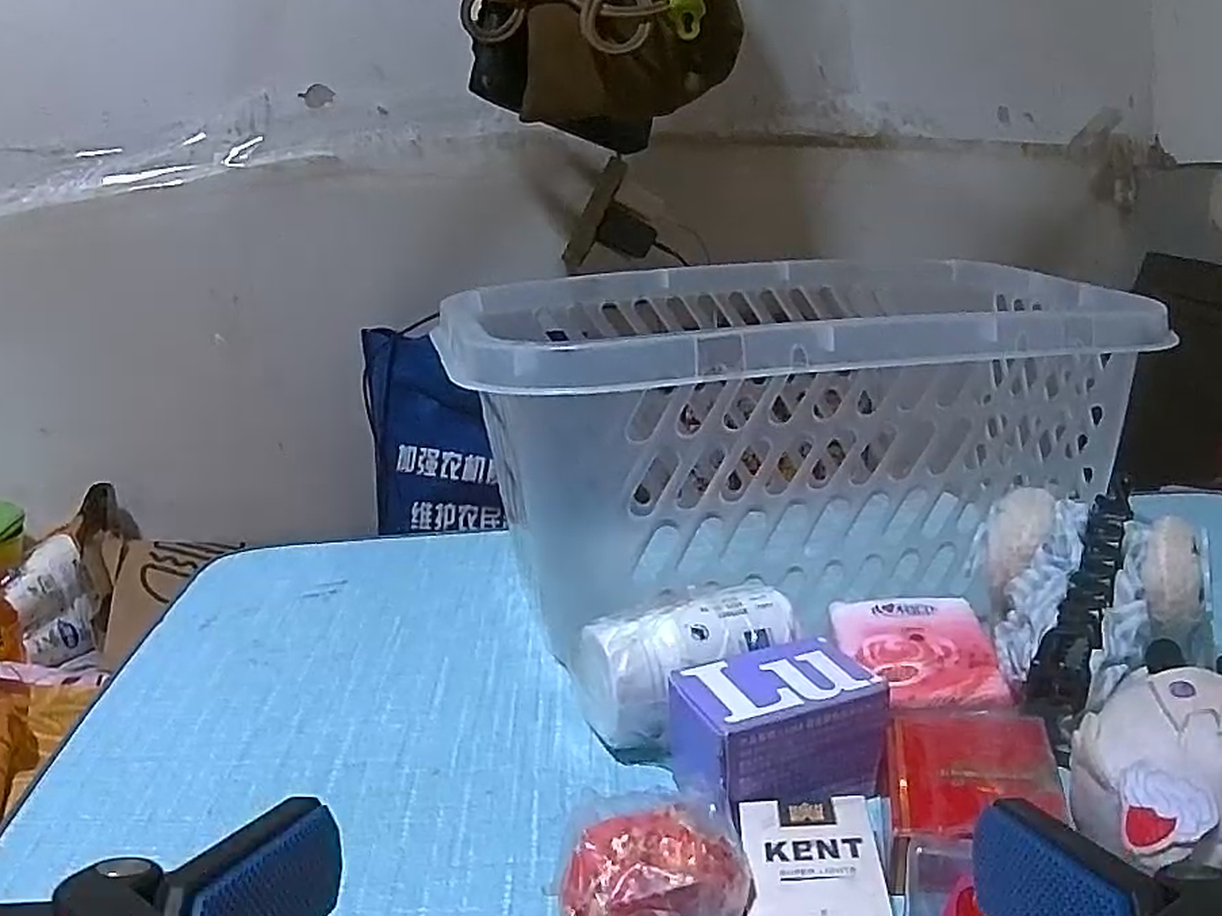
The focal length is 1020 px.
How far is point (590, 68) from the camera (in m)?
0.880
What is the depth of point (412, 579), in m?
0.471
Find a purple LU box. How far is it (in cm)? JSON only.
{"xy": [776, 721], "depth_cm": 27.5}
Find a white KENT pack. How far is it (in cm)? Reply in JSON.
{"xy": [816, 884], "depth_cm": 24.1}
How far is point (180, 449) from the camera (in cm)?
109.9
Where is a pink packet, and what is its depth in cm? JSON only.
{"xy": [918, 654], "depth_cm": 32.3}
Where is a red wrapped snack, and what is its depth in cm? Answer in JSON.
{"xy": [647, 884], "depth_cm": 22.6}
